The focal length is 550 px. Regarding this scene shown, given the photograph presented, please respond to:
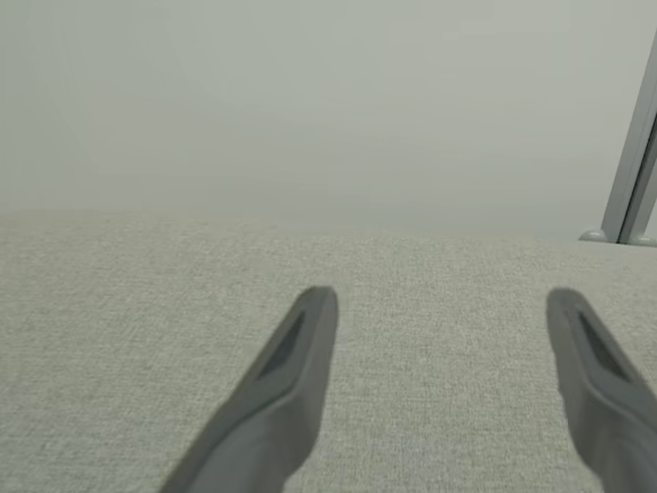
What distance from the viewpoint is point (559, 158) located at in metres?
0.656

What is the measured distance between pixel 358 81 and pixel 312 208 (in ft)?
0.579

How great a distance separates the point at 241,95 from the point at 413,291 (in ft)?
1.458

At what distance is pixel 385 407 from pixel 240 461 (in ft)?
0.625

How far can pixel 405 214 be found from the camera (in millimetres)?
735

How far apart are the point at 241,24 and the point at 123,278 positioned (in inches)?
15.79

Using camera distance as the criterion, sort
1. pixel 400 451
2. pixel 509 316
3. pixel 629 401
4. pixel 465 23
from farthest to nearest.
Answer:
pixel 465 23, pixel 509 316, pixel 400 451, pixel 629 401

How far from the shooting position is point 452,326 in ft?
0.998

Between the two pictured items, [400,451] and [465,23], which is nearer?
[400,451]

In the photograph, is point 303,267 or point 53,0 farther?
point 53,0

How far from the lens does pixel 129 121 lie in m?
0.748

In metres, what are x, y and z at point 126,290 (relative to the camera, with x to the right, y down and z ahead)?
(-0.114, 0.026, 0.355)

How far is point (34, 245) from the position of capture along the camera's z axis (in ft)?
1.385

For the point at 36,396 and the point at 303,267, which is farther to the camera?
the point at 303,267

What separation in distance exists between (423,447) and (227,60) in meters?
0.567

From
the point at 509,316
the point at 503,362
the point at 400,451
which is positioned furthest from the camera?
the point at 509,316

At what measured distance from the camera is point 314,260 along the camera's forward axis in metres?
0.381

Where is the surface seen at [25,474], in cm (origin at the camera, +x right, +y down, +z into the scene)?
(-11.6, 8.9, 24.0)

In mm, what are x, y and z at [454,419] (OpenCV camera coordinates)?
(57, 78, 242)

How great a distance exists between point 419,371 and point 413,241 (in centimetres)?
15.3

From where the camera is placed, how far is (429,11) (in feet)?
2.010

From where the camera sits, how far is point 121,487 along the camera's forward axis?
23.0 cm

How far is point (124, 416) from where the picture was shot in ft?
0.859
